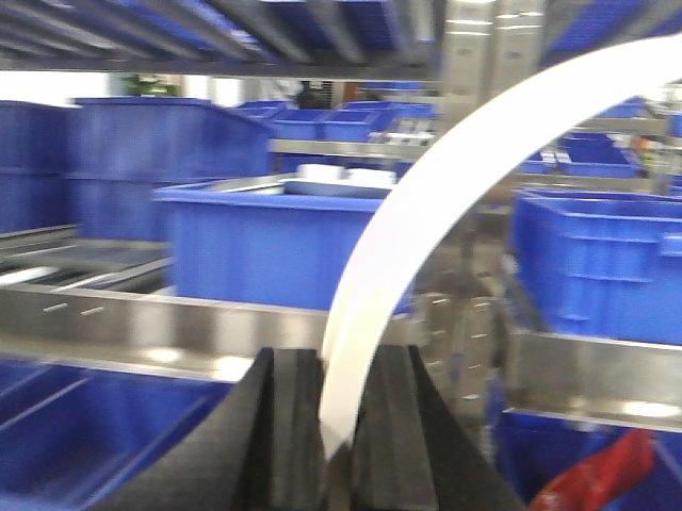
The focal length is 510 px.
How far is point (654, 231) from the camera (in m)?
0.599
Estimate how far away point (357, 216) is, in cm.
66.5
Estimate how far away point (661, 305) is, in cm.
61.7
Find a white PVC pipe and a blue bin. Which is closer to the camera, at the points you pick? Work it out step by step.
White PVC pipe: at (465, 164), depth ≈ 9.7 cm
Blue bin: at (143, 138), depth ≈ 103.2 cm
Depths: 9.7 < 103.2
Closer to the camera: white PVC pipe
